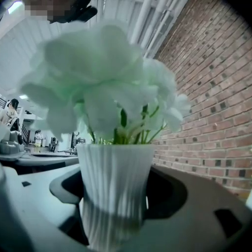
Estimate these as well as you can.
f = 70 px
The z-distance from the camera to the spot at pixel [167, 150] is 76.5 cm.
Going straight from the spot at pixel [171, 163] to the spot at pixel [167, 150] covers 14.6 cm.
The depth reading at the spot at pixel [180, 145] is 62.0 cm.
